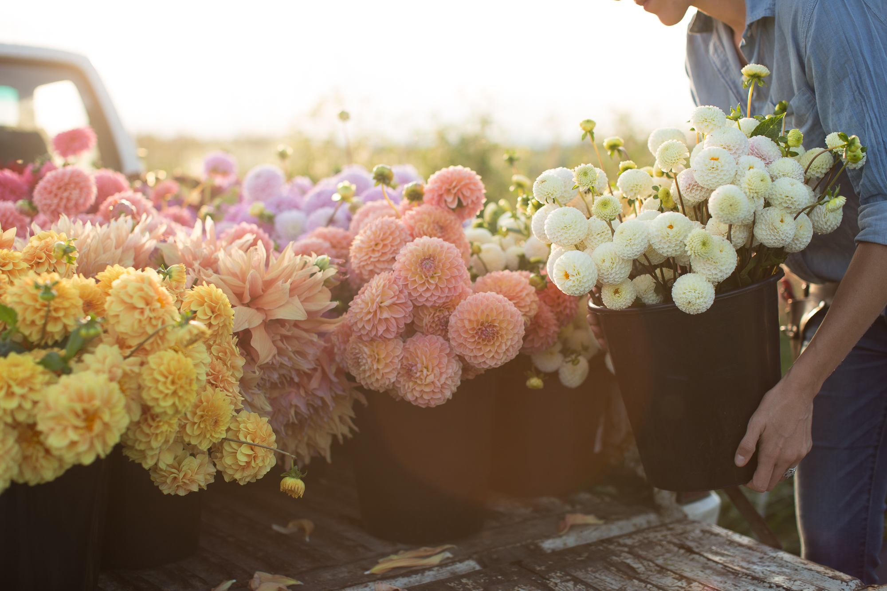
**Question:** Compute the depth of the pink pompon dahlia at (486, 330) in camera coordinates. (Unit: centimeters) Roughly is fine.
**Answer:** Roughly 117 cm

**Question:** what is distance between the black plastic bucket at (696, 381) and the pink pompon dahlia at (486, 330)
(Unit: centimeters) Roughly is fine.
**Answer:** Roughly 27 cm

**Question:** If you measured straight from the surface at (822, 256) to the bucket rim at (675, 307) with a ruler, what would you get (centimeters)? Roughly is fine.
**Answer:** Roughly 37 cm

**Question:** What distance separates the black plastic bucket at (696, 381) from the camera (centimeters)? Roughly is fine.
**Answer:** Roughly 112 cm

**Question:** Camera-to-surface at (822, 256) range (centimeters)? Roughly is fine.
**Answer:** Roughly 132 cm

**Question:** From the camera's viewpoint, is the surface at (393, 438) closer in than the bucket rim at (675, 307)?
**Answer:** No

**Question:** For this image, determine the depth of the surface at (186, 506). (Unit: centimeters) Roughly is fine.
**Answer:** Roughly 120 cm

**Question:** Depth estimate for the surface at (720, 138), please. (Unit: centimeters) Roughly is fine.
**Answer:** Roughly 108 cm

